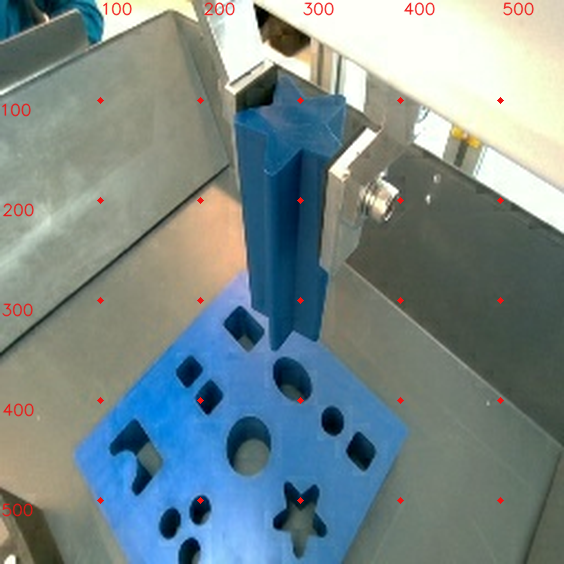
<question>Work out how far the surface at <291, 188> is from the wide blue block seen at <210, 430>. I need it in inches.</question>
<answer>10.1 inches</answer>
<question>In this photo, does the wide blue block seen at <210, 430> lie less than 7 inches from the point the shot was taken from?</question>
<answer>No</answer>
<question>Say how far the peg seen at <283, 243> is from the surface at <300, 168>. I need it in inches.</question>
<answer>0.9 inches</answer>
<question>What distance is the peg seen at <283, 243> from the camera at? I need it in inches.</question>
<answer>5.3 inches</answer>
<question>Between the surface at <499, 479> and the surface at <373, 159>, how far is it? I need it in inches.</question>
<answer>14.3 inches</answer>
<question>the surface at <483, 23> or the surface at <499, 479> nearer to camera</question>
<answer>The surface at <483, 23></answer>
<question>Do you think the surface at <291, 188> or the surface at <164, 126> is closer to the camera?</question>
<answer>The surface at <291, 188></answer>
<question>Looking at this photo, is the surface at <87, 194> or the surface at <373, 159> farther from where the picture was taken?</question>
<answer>The surface at <87, 194></answer>
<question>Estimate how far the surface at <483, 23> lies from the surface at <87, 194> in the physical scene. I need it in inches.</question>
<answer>20.4 inches</answer>
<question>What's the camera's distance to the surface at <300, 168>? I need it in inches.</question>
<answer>4.8 inches</answer>
